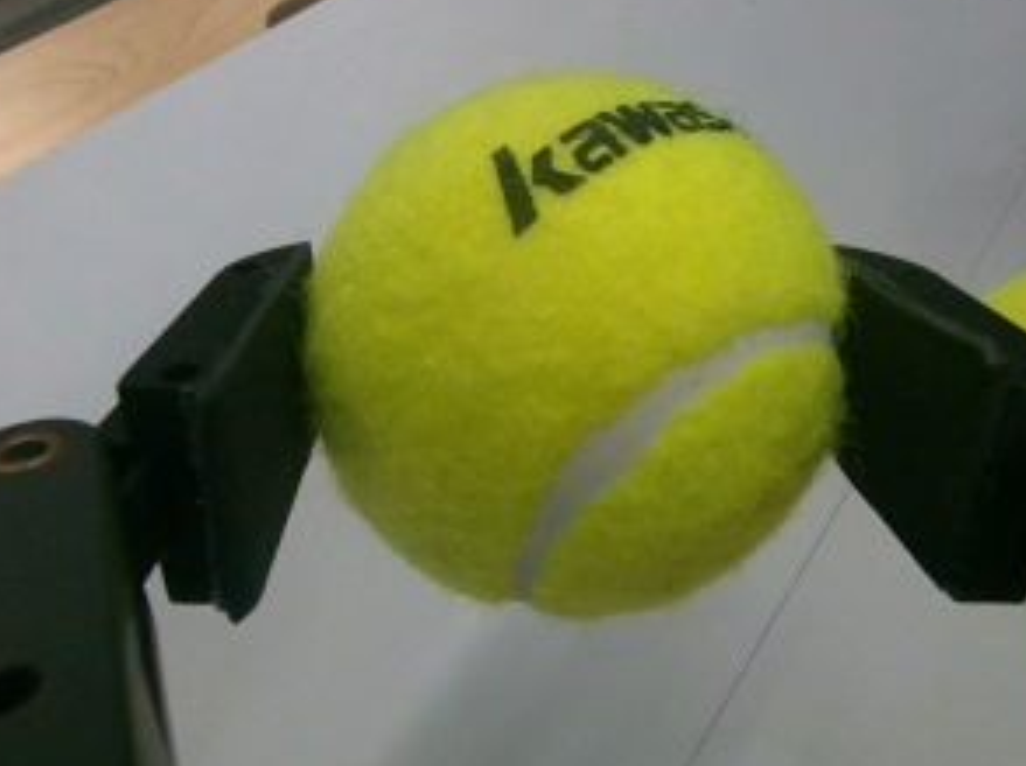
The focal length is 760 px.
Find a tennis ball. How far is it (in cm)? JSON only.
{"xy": [576, 306], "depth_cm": 6.2}
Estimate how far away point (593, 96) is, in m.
0.071
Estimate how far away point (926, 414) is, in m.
0.082
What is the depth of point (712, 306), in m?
0.063
